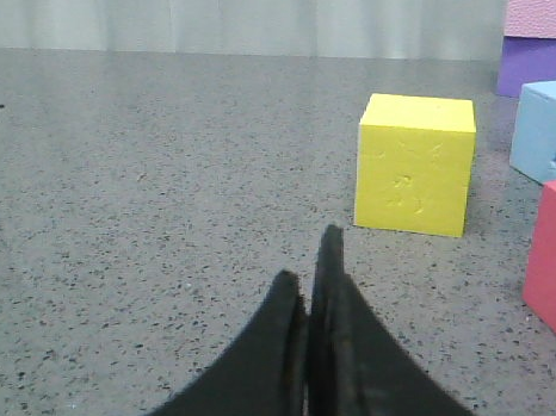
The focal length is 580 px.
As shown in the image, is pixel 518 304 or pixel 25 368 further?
pixel 518 304

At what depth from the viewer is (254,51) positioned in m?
0.745

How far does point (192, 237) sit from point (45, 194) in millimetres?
113

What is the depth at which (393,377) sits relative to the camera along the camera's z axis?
0.080 meters

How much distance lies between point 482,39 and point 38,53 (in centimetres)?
55.4

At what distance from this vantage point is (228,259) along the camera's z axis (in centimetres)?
30.2

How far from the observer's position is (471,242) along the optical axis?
311mm

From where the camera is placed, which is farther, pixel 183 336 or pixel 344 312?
pixel 183 336

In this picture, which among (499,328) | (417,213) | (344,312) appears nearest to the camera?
(344,312)

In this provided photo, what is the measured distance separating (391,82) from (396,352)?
56.2cm

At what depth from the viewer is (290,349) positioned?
0.094 m

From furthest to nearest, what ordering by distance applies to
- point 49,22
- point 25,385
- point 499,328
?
point 49,22, point 499,328, point 25,385

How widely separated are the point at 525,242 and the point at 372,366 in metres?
0.257

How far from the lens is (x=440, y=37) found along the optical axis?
71.2cm

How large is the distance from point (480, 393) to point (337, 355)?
0.148 m

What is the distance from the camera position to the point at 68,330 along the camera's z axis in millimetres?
254

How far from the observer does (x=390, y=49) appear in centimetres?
72.6

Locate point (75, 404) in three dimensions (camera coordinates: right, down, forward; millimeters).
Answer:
(-71, 69, 217)

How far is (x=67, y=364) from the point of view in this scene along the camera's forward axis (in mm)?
236

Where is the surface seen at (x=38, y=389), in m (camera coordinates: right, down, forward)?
(-0.087, 0.066, 0.225)

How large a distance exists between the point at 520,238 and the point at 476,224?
2.5 centimetres

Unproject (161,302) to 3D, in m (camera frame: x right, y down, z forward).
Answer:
(-0.052, 0.042, 0.270)

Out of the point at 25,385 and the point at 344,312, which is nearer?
the point at 344,312
